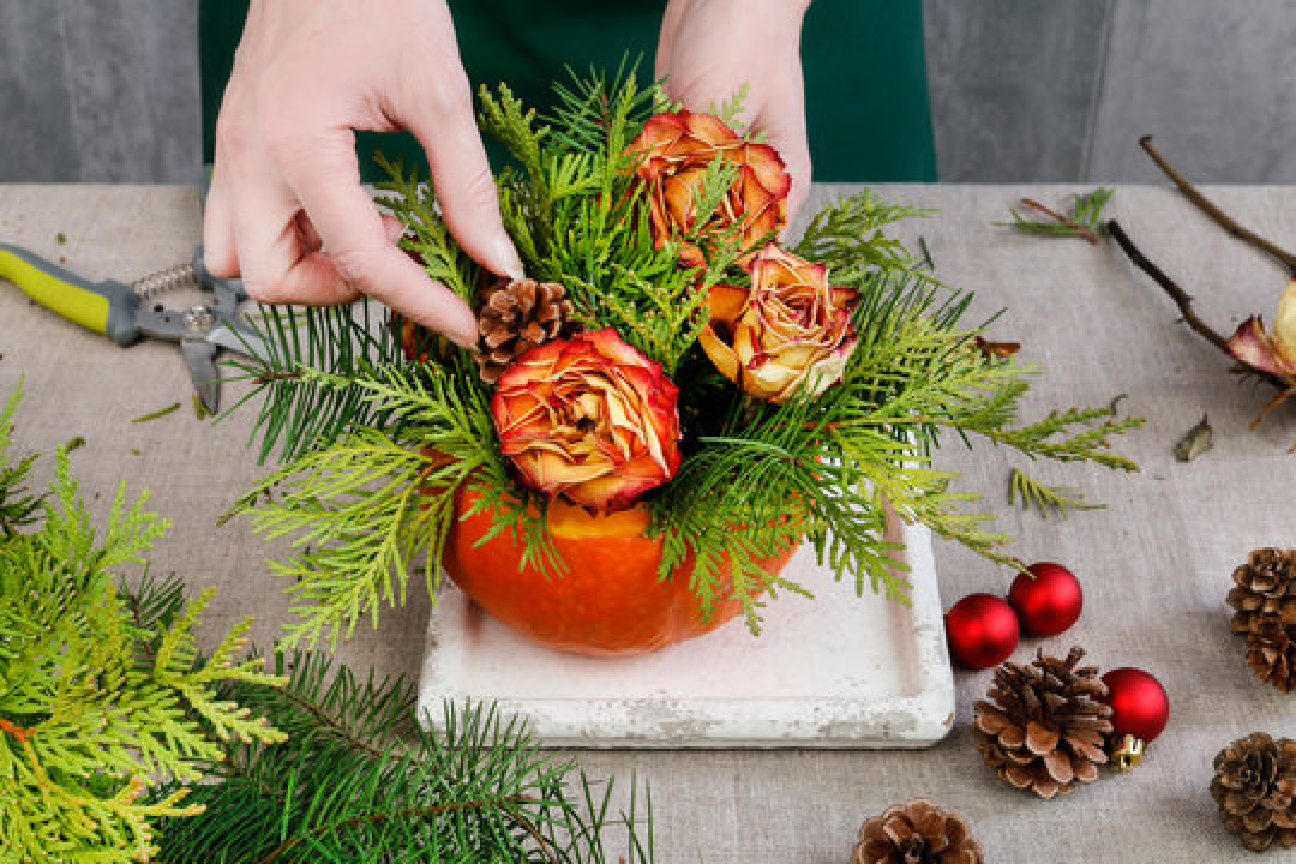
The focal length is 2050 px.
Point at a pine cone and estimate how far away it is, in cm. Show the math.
Location: (1045, 723)
Endpoints: (1033, 790), (1071, 649)
Span in pixels = √((1071 - 1033)² + (790 - 649)²) = 146 px
Physical span ≈ 5.9 cm
Distance = focal length × physical span / span in pixels = 2050 × 5.9 / 146 = 82.8 cm
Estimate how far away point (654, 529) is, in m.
0.77
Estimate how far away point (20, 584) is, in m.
0.66
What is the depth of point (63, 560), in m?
0.65
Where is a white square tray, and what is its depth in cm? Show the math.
Location: (721, 670)
Endpoints: (423, 685), (946, 661)
Span in pixels = √((946 - 423)² + (685 - 661)²) = 524 px
Physical span ≈ 21.8 cm
Distance = focal length × physical span / span in pixels = 2050 × 21.8 / 524 = 85.3 cm
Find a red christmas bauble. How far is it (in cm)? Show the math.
Location: (982, 630)
Endpoints: (978, 668), (985, 594)
Span in pixels = √((985 - 978)² + (668 - 594)²) = 74 px
Physical span ≈ 3.1 cm
Distance = focal length × physical span / span in pixels = 2050 × 3.1 / 74 = 85.9 cm
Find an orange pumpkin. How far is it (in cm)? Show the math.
Location: (586, 586)
Endpoints: (442, 558), (738, 610)
Span in pixels = √((738 - 442)² + (610 - 558)²) = 301 px
Physical span ≈ 11.6 cm
Distance = focal length × physical span / span in pixels = 2050 × 11.6 / 301 = 79.0 cm
